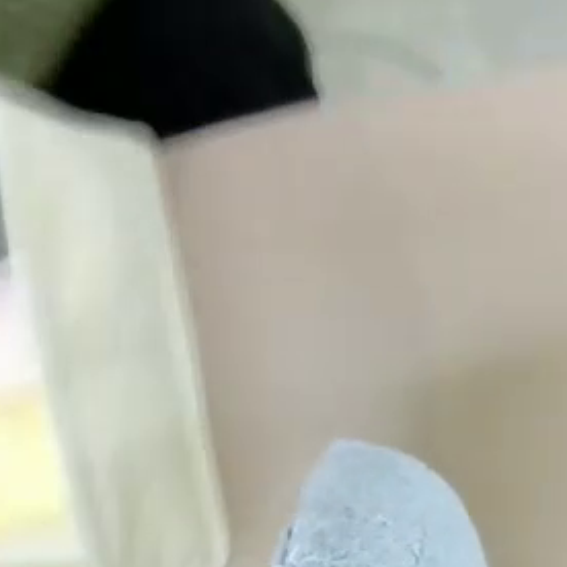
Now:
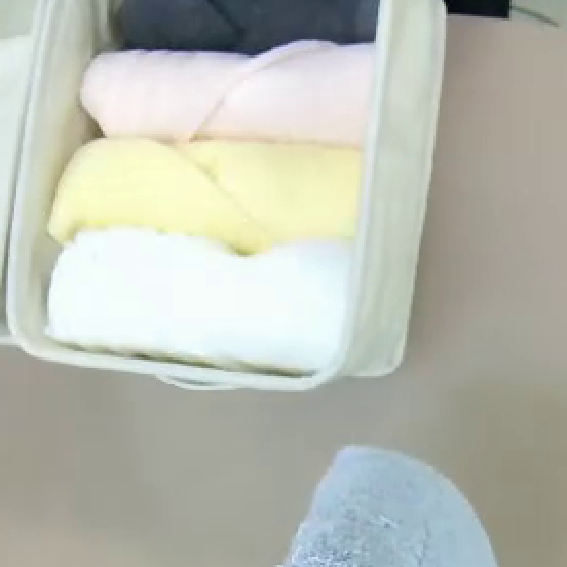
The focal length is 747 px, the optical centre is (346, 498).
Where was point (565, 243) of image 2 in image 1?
[363, 374]
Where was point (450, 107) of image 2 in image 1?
[191, 256]
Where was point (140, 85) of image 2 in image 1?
out of view
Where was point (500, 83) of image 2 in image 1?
[236, 207]
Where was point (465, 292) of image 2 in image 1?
[269, 466]
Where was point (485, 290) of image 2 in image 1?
[291, 457]
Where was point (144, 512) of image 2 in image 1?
out of view
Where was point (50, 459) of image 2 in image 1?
out of view
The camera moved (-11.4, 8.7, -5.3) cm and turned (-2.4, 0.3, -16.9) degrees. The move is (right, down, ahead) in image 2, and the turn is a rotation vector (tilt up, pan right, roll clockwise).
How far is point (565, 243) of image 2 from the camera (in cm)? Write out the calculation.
Same point in image 1: (363, 374)
Lens distortion: too large to triangulate
Depth ≈ 45.3 cm
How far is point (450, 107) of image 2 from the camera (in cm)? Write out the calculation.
Same point in image 1: (191, 256)
Lens distortion: too large to triangulate
Depth ≈ 45.1 cm
